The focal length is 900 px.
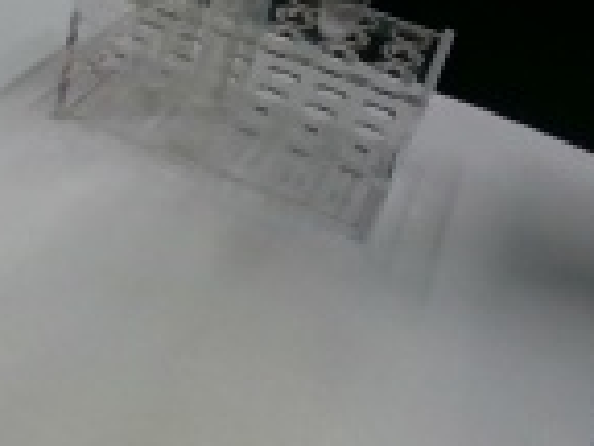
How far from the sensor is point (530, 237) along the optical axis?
462 mm

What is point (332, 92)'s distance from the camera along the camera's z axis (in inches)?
15.24

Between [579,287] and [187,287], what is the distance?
7.41 inches

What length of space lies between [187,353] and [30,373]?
5.8cm

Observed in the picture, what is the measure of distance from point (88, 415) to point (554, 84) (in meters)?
0.693

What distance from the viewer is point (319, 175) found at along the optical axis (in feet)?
1.337

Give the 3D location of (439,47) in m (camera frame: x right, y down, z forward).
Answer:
(0.058, -0.076, 0.421)

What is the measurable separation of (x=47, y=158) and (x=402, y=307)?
163mm

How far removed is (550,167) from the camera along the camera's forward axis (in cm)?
53.1

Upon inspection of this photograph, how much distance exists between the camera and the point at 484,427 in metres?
0.337

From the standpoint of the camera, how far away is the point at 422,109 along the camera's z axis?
376 millimetres

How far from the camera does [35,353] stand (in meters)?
0.289

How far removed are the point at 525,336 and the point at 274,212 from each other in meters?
0.114

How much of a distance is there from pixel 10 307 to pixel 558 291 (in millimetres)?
246

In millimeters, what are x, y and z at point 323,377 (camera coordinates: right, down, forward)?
(8, 55, 329)

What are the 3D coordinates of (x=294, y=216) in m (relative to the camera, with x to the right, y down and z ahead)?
(-0.003, -0.003, 0.409)

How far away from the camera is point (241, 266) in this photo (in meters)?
0.368

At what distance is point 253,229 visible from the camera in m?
0.391
